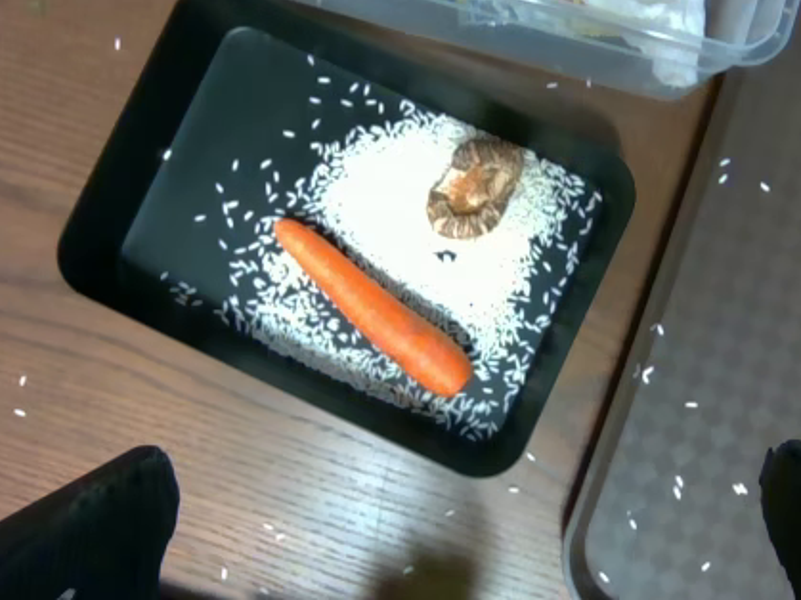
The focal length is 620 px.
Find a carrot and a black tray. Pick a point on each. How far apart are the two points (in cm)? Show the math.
Carrot: pixel (400, 333), depth ~ 33.8 cm
Black tray: pixel (222, 8), depth ~ 36.2 cm
Gap in the image plane ~ 21.6 cm
Depth gap = 36.2 - 33.8 = 2.4 cm
Total distance = sqrt(gap in the image plane**2 + depth gap**2) = sqrt(21.6**2 + 2.4**2) = 21.7 cm
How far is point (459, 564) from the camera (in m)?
0.355
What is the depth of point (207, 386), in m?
0.361
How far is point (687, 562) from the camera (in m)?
0.353
